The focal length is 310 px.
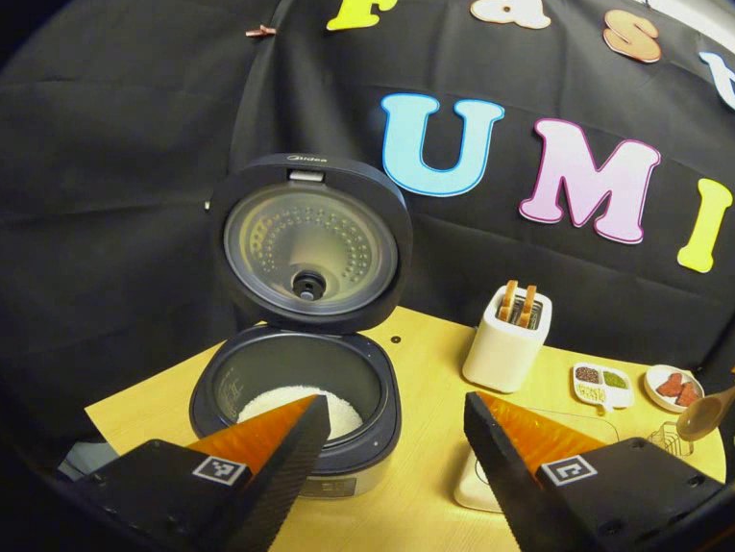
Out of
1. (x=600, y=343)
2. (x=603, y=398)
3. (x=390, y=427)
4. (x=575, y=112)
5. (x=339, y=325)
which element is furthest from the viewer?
(x=600, y=343)

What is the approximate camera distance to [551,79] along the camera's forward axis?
503mm

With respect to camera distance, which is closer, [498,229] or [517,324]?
[517,324]

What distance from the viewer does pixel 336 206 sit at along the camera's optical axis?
0.292 meters

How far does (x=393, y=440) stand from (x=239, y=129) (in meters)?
1.054

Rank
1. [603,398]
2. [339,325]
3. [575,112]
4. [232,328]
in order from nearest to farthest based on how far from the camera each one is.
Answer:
[339,325]
[603,398]
[575,112]
[232,328]

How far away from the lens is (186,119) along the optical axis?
699mm

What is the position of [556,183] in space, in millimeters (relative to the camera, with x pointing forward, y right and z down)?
(588, 440, -243)

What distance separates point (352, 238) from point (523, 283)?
54.6cm

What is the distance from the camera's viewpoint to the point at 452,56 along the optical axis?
599mm

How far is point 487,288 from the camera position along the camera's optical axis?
0.732m

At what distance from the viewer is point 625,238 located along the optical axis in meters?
0.542

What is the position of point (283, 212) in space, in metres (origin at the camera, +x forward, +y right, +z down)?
(0.305, -0.088, -0.074)

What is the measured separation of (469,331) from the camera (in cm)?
71.4

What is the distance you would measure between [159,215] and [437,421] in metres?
0.899

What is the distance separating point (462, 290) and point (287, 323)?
20.35 inches

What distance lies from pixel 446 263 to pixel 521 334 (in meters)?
0.350

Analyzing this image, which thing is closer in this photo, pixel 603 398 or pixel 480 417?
pixel 480 417

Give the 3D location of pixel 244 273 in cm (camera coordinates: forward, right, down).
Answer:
(35.6, -15.1, -0.2)

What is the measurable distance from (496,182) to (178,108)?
94.0 cm

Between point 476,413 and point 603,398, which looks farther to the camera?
point 603,398

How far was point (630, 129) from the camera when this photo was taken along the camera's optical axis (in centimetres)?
45.4

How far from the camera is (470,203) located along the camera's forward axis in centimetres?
69.6
